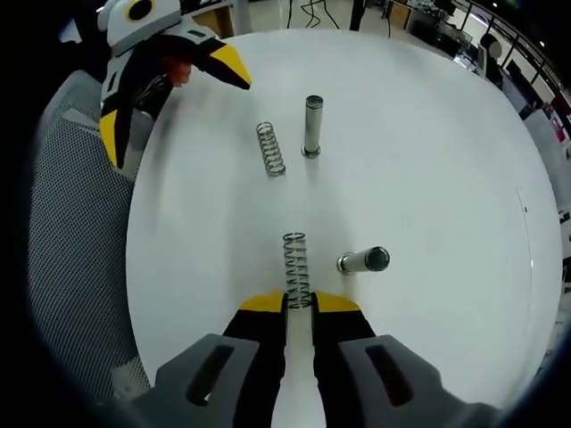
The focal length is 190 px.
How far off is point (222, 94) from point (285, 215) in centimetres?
18.3

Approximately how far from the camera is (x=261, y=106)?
0.607ft

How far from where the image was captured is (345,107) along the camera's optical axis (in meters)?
0.182

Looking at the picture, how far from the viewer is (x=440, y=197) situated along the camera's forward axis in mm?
144

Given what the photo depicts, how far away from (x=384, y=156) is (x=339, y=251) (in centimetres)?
10.1

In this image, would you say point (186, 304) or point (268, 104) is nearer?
point (186, 304)

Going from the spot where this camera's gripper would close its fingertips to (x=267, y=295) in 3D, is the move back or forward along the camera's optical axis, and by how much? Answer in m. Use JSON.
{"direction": "back", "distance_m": 0.021}

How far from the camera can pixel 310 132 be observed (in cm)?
13.4

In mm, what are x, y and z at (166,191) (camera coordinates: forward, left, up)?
(156, 124, 20)

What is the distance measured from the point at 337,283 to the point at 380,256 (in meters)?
0.061

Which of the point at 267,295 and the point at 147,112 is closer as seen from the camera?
the point at 267,295

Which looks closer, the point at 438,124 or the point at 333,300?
the point at 333,300

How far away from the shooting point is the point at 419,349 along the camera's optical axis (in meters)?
0.100

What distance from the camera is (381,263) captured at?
0.242 ft

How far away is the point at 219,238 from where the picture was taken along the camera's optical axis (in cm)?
14.0

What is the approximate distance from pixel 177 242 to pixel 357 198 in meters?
0.155

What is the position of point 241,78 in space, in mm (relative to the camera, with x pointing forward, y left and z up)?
(114, 39, 102)

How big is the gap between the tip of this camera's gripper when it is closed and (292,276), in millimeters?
16

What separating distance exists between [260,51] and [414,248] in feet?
1.206

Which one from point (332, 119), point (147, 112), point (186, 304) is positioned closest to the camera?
point (186, 304)

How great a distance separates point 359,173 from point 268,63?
0.224 metres

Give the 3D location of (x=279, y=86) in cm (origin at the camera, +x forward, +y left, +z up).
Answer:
(19.7, 1.5, 15.4)

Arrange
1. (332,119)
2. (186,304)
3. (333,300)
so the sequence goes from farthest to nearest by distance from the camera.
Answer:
(332,119) → (186,304) → (333,300)

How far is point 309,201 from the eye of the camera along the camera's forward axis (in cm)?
14.7

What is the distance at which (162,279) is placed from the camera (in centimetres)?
12.9

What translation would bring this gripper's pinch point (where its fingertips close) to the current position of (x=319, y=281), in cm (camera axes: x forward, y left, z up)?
(0.2, -1.6, 1.2)

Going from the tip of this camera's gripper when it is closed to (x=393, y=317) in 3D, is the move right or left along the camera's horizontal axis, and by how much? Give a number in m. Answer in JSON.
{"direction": "right", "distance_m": 0.075}
